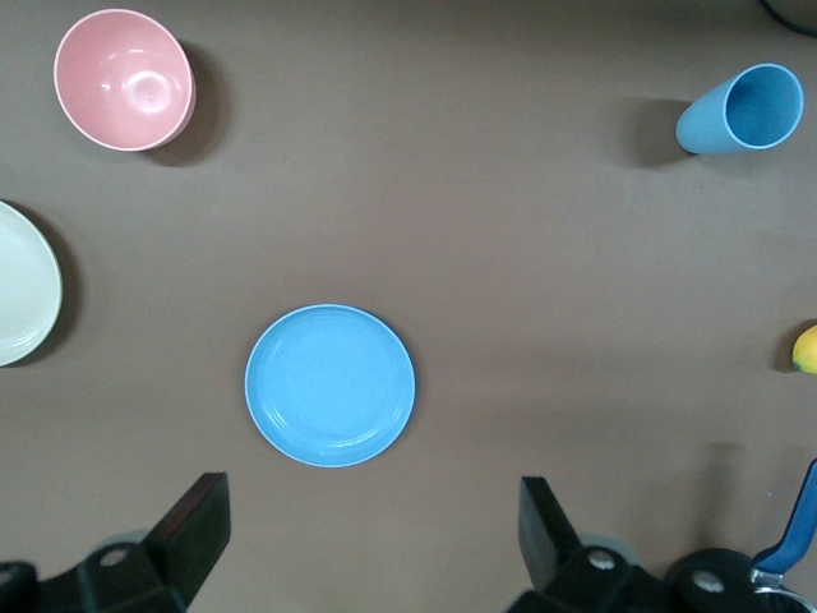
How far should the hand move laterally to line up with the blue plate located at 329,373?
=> Left by 0.084 meters.
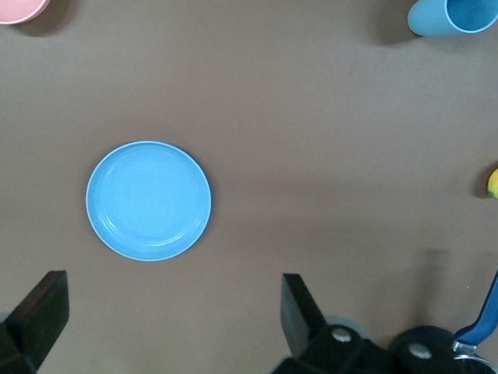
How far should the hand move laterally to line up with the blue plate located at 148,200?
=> Left by 0.073 meters.
